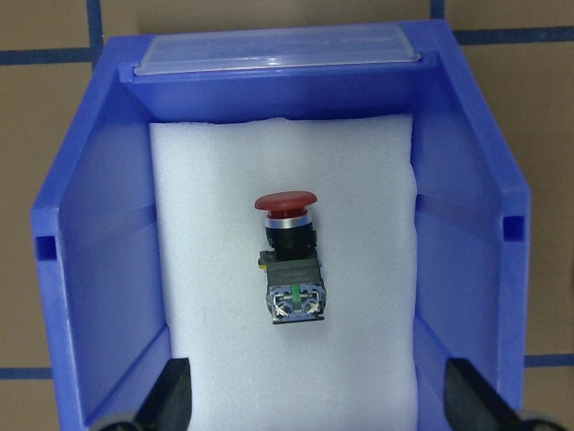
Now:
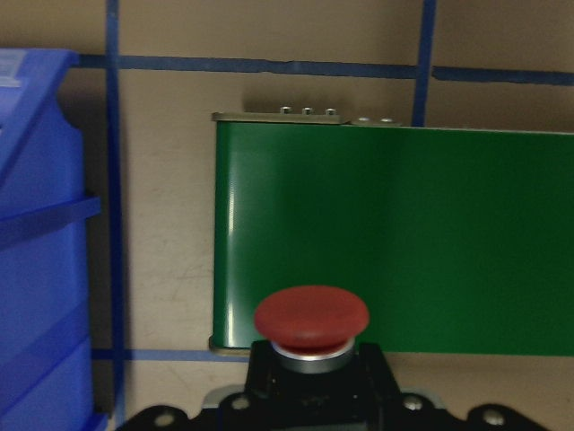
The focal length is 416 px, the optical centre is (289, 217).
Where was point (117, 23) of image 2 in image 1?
out of view
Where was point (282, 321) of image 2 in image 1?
moved
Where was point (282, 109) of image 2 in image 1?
out of view
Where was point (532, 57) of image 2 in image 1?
out of view
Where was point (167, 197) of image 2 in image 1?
hidden
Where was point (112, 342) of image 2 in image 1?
hidden
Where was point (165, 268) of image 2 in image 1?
hidden
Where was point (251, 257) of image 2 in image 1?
out of view
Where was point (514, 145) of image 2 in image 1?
out of view
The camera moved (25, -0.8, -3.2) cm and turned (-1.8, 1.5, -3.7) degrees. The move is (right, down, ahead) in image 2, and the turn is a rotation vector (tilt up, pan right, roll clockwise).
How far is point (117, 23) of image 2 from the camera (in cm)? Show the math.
In image 1: out of view, so can't triangulate
Depth by eye ~ 31.6 cm
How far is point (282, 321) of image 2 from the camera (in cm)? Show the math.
In image 1: it moved, so can't triangulate
Depth by eye ~ 14.1 cm
